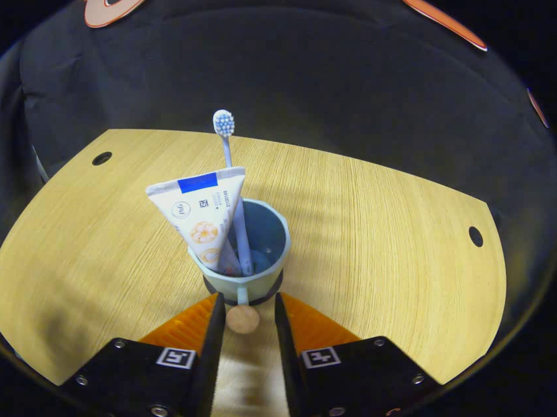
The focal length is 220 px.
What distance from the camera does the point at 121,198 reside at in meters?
0.266

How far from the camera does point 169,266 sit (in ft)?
0.691

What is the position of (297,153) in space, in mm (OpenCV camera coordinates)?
(35, -109, 363)

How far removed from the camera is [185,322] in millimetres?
94

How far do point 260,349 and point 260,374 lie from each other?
0.031 meters

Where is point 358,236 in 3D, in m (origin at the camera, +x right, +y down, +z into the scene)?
(0.101, 0.037, 0.257)

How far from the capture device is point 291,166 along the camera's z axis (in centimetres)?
33.7

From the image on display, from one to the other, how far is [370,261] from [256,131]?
0.998 ft

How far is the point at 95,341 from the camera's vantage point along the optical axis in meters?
0.127

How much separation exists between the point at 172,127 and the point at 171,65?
0.560ft

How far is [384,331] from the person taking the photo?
17.7 centimetres

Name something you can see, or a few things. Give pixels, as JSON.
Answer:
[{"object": "cup", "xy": [245, 284]}]

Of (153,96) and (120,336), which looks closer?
(120,336)

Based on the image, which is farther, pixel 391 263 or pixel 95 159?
pixel 95 159

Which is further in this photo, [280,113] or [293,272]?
[280,113]

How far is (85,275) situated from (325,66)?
1.489ft

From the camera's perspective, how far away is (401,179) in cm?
34.9

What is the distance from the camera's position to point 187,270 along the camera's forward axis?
0.211 metres
